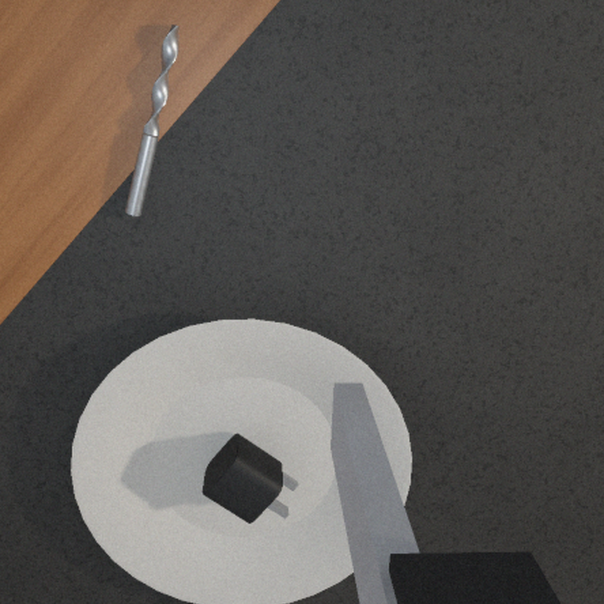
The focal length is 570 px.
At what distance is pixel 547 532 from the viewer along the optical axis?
17.98 inches

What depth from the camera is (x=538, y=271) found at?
1.257 feet

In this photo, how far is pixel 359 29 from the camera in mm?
326

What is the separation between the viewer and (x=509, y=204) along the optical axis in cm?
36.7

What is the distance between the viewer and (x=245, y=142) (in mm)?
342

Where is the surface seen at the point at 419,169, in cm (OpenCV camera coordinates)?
(7.3, -8.2, 35.5)

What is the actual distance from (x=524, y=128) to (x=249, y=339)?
8.40 inches

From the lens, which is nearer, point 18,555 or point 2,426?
point 2,426

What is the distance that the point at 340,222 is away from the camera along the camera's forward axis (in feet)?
1.190

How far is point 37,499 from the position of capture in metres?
0.416

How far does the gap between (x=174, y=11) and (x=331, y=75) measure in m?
0.095

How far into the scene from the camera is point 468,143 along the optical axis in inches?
13.86

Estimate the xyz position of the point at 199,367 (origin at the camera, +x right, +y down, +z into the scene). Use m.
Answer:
(-0.068, 0.043, 0.379)

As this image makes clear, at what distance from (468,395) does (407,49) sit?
23.3 cm

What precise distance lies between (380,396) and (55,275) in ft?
0.736
